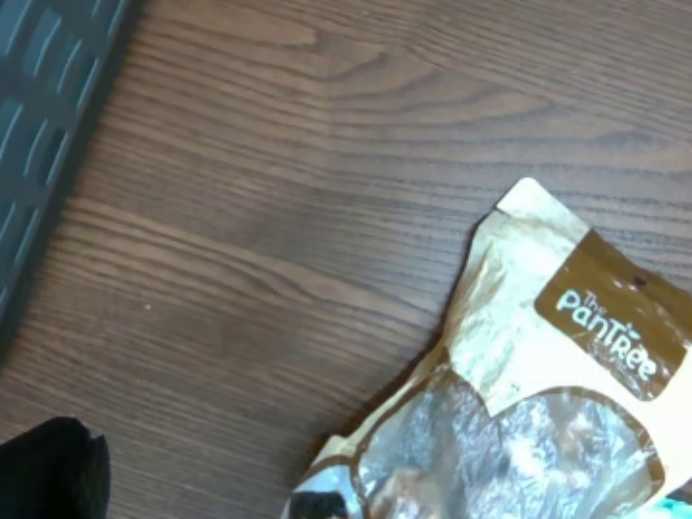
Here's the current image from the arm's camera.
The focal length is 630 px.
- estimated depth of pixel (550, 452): 0.28 m
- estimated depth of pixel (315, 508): 0.29 m
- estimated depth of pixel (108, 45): 0.30 m
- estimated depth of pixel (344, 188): 0.33 m
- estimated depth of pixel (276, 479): 0.32 m
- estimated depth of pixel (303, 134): 0.33 m
